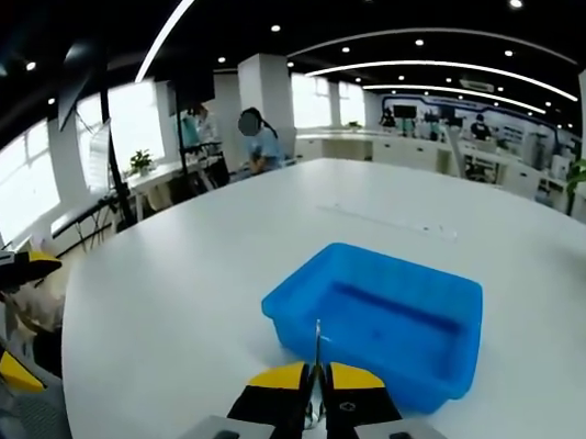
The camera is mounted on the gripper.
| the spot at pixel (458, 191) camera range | 56 centimeters. |
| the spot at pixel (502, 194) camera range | 53 centimeters. |
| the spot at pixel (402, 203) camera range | 49 centimeters. |
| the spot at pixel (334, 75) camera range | 510 centimeters. |
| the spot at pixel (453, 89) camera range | 377 centimeters. |
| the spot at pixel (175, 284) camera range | 30 centimeters. |
